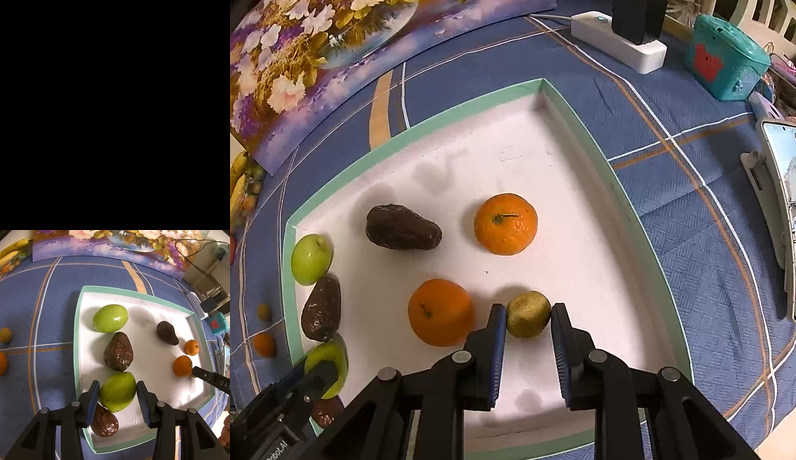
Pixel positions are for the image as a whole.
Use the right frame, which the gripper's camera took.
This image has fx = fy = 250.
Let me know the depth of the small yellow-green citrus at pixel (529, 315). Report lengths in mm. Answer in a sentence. The small yellow-green citrus at pixel (529, 315) appears at a camera distance of 117 mm.
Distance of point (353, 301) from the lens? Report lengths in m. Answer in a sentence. Along the camera's viewing axis, point (353, 301) is 0.162 m out.
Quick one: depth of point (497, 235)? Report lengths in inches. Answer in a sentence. Point (497, 235) has a depth from the camera of 5.1 in.
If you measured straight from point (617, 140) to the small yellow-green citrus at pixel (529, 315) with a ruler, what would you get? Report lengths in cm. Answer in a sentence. The 3D distance between point (617, 140) and the small yellow-green citrus at pixel (529, 315) comes to 14.1 cm.
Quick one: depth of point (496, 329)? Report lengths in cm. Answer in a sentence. Point (496, 329) lies at roughly 9.3 cm from the camera.
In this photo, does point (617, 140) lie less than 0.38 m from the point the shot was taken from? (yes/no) yes
